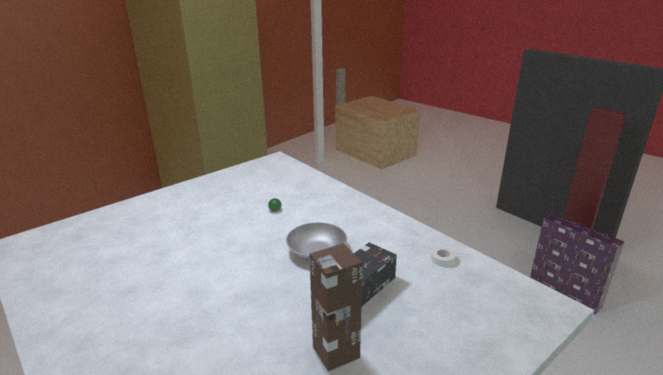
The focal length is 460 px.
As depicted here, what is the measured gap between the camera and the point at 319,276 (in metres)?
0.768

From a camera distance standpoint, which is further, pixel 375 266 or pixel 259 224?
pixel 259 224

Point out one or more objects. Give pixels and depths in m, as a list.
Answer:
- bowl [314, 238]: 1.212 m
- box [336, 305]: 0.776 m

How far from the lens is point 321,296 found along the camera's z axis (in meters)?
0.779

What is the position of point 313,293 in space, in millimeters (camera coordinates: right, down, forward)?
(-32, 187, 816)

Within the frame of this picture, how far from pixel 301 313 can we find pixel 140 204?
0.705 metres

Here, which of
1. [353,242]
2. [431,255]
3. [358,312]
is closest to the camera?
[358,312]

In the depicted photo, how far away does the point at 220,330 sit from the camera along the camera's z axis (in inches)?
36.72

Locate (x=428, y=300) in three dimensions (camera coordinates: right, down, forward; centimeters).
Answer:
(21.0, 24.6, 100.5)

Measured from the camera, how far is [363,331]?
36.41 inches

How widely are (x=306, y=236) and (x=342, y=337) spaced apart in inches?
16.77

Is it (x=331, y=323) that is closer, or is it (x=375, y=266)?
(x=331, y=323)

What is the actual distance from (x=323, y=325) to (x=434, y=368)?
22.4 centimetres

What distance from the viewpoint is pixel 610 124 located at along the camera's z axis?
6.720ft

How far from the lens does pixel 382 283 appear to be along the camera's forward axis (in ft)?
3.387

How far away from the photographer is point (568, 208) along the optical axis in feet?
7.607

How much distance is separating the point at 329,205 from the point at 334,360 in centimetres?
61.0

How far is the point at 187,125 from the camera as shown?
2.517m
